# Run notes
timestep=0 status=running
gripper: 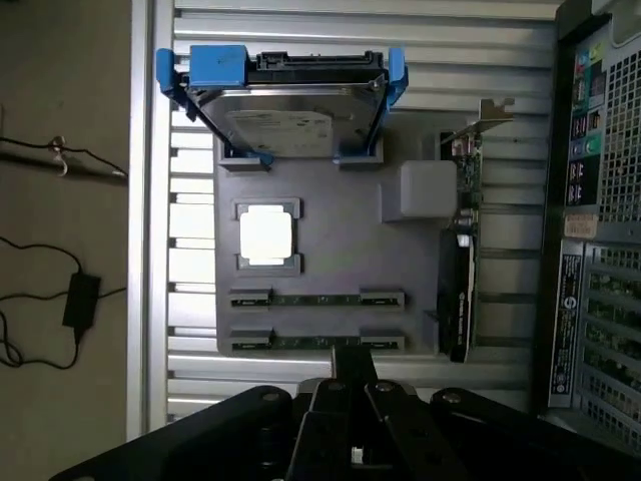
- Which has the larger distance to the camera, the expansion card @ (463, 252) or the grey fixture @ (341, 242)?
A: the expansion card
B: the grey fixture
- B
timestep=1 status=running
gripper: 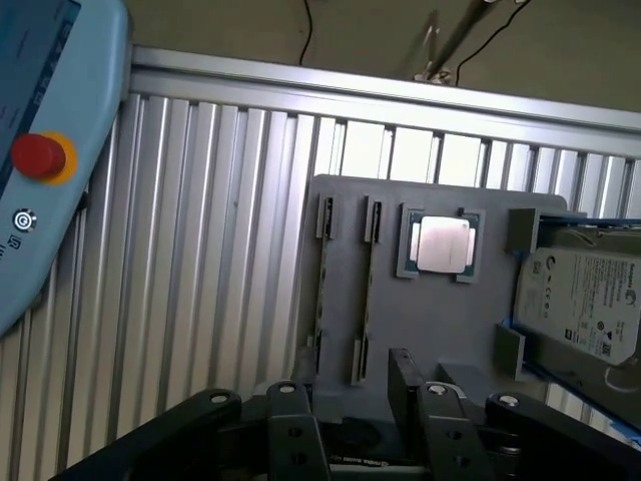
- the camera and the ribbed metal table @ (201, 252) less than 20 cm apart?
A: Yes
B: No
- B
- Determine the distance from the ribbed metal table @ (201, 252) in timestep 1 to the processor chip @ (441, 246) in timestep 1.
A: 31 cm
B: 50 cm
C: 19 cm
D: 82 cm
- C
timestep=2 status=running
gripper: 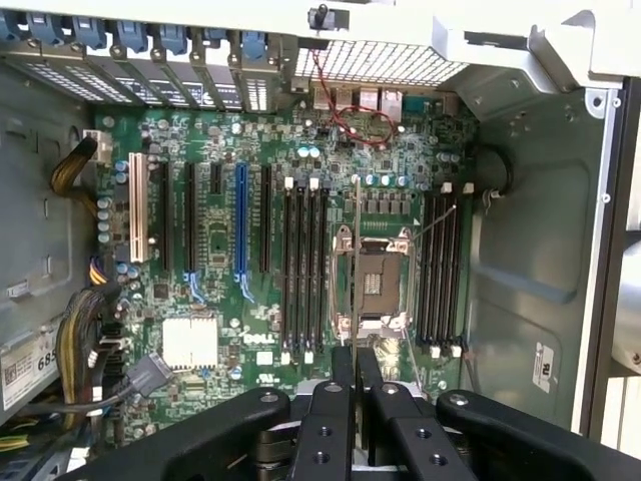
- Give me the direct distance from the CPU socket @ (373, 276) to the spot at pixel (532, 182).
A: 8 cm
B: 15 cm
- B
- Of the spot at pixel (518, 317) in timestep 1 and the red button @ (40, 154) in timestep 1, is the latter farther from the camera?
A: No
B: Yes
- A
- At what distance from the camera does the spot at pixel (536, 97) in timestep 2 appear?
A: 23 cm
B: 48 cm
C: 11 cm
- A
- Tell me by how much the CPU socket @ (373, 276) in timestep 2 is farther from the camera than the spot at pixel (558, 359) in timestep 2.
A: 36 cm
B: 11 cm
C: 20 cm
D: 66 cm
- B
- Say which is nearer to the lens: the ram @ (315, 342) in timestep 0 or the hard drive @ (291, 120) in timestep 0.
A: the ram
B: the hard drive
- B
